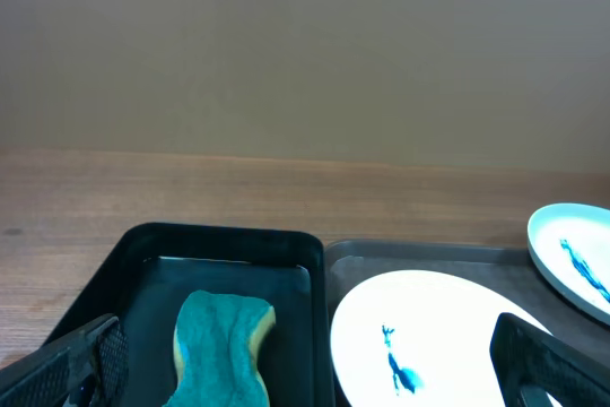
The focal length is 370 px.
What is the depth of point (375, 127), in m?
0.598
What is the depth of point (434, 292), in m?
0.336
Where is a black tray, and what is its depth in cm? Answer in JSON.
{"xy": [170, 260], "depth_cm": 36.3}
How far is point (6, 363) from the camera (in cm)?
25.9
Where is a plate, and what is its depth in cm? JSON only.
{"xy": [599, 252], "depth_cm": 41.0}
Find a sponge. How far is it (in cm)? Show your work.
Position in the image: (225, 321)
Edge pixels: (173, 347), (256, 354)
Apparent size = sqrt((256 - 173)^2 + (354 - 347)^2) = 83 px
Real size: about 5.7 cm
Depth = focal length * real size / apparent size = 370 * 5.7 / 83 = 25.4 cm
